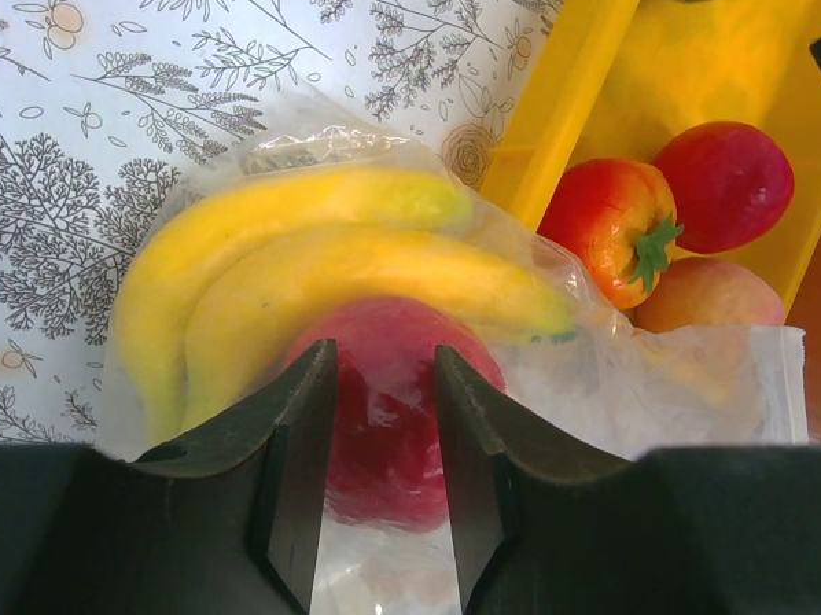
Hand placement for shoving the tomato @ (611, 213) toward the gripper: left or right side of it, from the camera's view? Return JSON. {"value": "right"}
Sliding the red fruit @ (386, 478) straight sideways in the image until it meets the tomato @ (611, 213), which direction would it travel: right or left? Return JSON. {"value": "right"}
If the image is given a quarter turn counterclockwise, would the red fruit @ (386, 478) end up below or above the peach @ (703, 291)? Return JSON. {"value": "below"}
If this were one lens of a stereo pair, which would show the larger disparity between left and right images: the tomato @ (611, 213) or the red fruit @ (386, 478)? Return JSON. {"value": "the red fruit"}
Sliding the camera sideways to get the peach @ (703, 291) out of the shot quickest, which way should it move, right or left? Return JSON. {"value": "left"}
